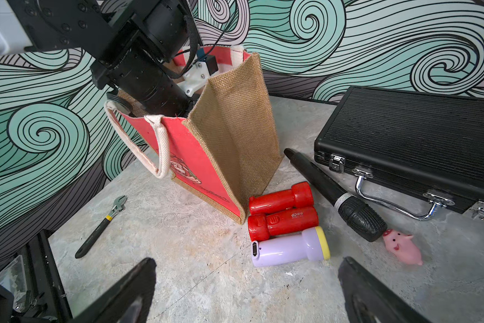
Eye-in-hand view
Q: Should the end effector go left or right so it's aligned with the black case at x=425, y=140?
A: right
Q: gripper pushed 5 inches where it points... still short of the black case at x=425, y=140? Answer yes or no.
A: yes
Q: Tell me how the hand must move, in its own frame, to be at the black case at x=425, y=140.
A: 12.0 inches right, 0.8 inches down, 9.2 inches forward
